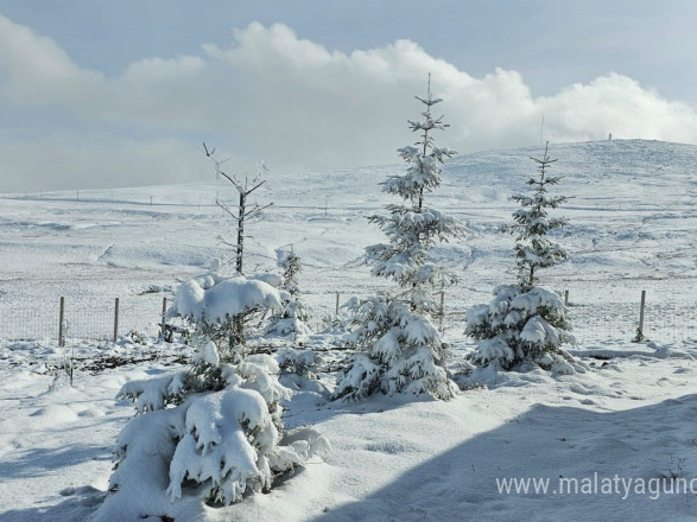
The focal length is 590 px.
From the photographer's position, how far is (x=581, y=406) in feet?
32.6

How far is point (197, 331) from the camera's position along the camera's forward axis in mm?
5615

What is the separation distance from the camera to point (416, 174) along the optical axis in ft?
33.0

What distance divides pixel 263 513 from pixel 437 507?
1.65 metres

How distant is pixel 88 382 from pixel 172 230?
60.1 metres

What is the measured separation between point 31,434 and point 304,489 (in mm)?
4397

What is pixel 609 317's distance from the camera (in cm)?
2645

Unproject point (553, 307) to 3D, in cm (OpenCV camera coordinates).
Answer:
(410, 95, 1245)

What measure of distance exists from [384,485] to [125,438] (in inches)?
101

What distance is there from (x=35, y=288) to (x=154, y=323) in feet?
44.8

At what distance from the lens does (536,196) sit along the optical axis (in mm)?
13414

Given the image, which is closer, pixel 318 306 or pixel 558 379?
pixel 558 379

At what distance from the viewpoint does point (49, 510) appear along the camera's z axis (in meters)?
5.30

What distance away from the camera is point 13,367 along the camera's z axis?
1208 centimetres

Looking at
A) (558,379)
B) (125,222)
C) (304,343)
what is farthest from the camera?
(125,222)

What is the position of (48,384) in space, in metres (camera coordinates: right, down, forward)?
(-5.57, 2.31, 10.55)

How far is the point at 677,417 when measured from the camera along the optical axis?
898 cm

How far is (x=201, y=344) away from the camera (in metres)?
5.64

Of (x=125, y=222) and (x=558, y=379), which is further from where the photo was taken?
(x=125, y=222)

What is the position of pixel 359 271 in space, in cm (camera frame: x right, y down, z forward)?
(84, 89, 5227)

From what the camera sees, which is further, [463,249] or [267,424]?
[463,249]

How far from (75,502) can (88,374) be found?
692 cm

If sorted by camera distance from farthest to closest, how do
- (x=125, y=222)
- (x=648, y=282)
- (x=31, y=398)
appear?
1. (x=125, y=222)
2. (x=648, y=282)
3. (x=31, y=398)
